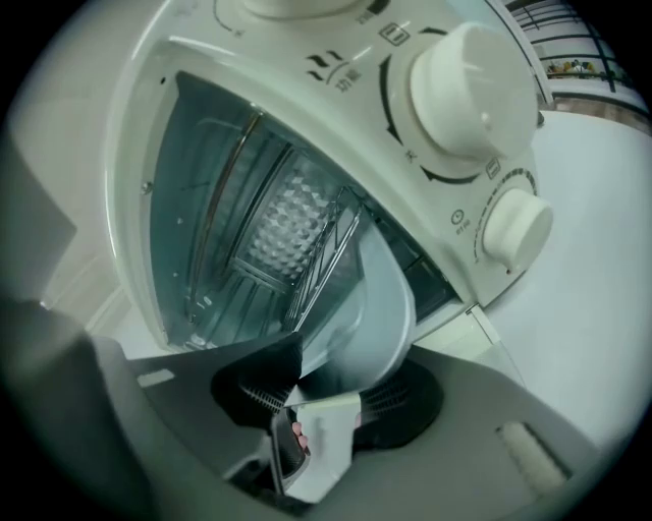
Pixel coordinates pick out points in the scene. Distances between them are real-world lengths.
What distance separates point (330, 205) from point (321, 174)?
59mm

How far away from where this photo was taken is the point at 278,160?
0.706 ft

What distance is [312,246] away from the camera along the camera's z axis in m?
0.34

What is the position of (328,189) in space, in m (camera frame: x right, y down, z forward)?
(0.000, -0.125, 0.269)

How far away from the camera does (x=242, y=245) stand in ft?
1.07

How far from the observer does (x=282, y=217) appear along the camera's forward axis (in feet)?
0.97

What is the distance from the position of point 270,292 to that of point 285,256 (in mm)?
101

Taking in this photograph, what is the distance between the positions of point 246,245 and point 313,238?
0.16 meters

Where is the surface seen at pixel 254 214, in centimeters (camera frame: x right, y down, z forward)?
(-14.7, -8.7, 28.3)

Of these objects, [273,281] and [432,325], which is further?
[273,281]

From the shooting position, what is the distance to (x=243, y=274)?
34.4 cm

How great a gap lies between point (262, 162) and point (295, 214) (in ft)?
0.38

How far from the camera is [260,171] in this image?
214mm

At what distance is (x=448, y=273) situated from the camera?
0.07 m

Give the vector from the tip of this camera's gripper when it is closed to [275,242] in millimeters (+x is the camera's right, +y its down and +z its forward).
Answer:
(-109, -86, 222)

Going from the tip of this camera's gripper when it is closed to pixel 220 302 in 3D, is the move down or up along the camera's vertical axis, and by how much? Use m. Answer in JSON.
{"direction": "down", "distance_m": 0.036}

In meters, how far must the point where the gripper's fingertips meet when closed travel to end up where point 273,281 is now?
0.30

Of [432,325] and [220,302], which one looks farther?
[220,302]

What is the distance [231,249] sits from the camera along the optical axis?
290 mm

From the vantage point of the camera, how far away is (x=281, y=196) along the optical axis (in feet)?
0.90

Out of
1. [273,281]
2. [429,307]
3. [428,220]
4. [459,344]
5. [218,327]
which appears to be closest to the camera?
[428,220]

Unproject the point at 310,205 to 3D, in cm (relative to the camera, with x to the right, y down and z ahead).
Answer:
(-3.5, -10.1, 28.5)

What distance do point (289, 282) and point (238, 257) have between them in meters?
0.14

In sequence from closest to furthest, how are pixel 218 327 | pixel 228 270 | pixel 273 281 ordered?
pixel 218 327 < pixel 228 270 < pixel 273 281

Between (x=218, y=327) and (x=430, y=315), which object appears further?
(x=218, y=327)

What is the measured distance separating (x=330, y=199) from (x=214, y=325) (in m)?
0.32

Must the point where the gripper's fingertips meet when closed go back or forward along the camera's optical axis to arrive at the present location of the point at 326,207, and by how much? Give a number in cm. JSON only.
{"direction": "forward", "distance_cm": 18.2}
